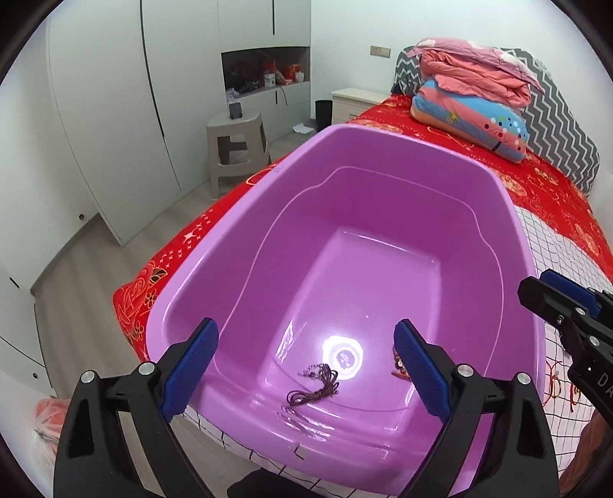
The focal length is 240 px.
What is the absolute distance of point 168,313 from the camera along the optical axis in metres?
0.117

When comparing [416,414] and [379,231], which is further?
[379,231]

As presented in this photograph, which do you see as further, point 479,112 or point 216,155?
point 216,155

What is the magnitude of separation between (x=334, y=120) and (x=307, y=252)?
5.668ft

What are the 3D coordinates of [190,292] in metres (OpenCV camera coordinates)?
(-0.073, 0.023, 0.134)

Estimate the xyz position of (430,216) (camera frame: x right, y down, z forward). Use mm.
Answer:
(192, -62, 328)

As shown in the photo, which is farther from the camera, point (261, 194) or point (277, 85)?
point (277, 85)

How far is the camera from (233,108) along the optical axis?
102.7cm

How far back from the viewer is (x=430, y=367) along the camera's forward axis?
7.2 centimetres

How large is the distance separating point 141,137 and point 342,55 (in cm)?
175.4

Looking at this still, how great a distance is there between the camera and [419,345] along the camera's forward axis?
0.276ft

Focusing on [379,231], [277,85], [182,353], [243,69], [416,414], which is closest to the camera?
[182,353]

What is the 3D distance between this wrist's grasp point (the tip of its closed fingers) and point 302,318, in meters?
0.185

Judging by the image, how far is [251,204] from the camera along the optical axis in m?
0.178

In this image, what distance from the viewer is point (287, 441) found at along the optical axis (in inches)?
2.98

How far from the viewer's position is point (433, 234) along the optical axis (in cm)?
34.3

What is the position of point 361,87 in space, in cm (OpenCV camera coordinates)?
(49.0, -150.1, 166.5)

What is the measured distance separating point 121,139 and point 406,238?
133.3 cm

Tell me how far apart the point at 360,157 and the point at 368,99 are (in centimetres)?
149.9

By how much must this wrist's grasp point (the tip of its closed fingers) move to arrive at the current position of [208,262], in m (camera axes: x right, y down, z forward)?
(-0.065, -0.030, 0.015)

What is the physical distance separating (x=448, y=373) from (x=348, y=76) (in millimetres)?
2308

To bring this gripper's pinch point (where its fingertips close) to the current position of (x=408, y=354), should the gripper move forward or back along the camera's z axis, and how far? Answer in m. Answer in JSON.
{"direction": "back", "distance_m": 0.040}

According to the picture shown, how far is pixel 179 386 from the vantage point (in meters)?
0.065

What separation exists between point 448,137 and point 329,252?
3.078ft

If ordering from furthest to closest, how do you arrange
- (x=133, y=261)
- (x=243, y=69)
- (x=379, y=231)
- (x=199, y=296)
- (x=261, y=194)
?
(x=243, y=69), (x=133, y=261), (x=379, y=231), (x=261, y=194), (x=199, y=296)

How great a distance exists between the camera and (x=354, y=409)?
0.231 metres

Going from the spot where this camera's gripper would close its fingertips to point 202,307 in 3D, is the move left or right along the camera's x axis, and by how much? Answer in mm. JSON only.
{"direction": "left", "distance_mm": 71}
